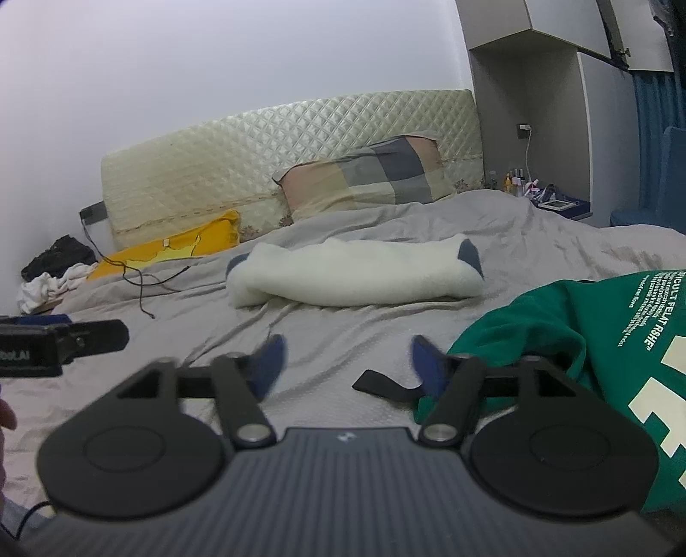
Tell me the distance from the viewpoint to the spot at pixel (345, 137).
roughly 129.1 centimetres
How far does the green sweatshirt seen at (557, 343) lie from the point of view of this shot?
roughly 26.6 centimetres
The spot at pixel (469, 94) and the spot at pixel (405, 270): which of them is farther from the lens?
the spot at pixel (469, 94)
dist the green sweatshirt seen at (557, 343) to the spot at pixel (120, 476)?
roughly 34.2 centimetres
